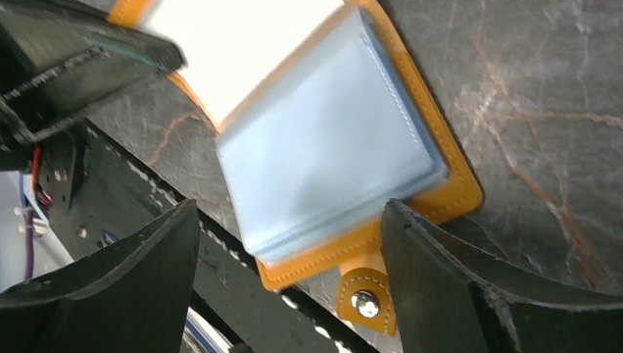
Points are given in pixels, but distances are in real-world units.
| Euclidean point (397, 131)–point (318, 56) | 0.046 m |
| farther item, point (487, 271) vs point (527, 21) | Point (527, 21) |
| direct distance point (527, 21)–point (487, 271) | 0.080 m |
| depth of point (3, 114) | 0.187 m |
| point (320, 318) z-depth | 0.186 m |
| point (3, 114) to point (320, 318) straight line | 0.171 m |
